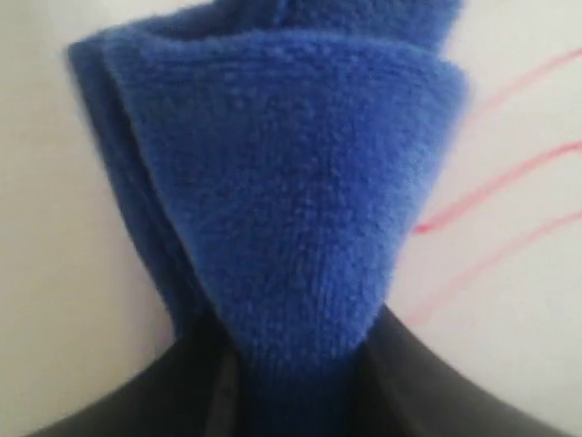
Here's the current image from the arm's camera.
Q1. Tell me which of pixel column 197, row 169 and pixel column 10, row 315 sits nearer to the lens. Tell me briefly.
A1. Pixel column 197, row 169, by the look of it.

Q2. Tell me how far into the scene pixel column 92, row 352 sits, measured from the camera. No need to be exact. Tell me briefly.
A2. Approximately 0.16 meters.

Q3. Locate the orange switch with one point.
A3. I can't tell, because I don't see any orange switch.

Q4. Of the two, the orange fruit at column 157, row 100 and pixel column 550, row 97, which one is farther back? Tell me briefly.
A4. I don't see an orange fruit.

